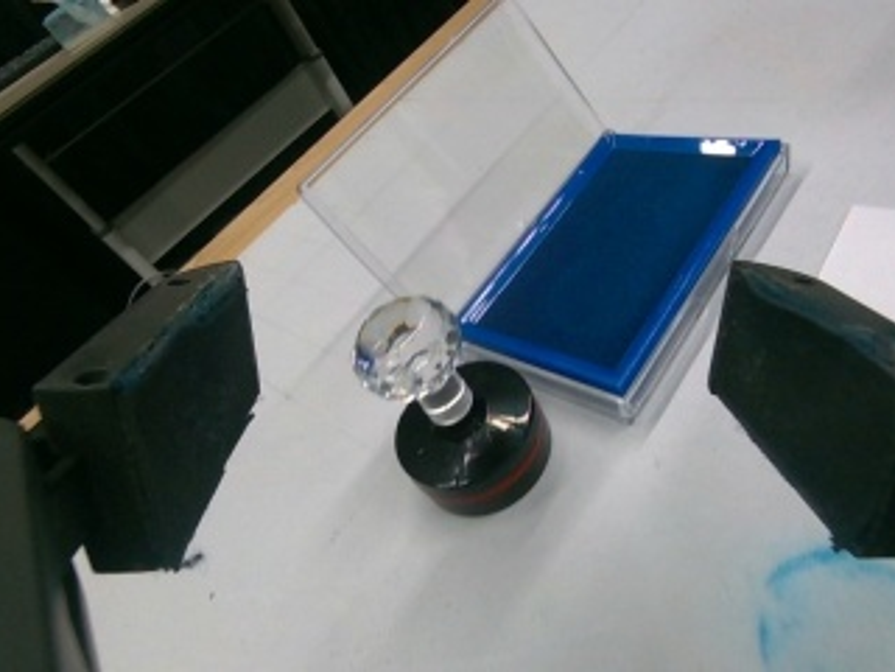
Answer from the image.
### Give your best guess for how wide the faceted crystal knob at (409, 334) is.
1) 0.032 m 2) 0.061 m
1

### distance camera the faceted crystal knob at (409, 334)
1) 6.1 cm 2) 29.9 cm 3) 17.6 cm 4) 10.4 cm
3

